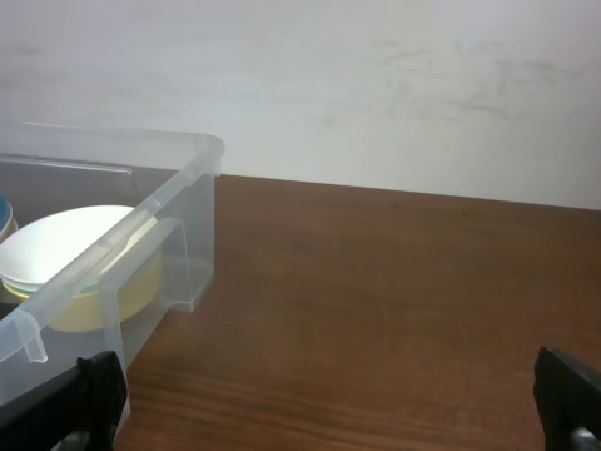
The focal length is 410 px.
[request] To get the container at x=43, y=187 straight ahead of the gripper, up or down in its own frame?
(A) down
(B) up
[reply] A
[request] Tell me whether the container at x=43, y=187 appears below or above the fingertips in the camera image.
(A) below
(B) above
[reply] B
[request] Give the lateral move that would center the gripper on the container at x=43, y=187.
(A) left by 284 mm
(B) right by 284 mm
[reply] A
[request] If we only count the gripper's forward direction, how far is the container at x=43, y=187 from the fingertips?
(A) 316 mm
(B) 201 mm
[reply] A
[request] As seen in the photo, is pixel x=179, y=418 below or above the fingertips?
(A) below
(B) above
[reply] A
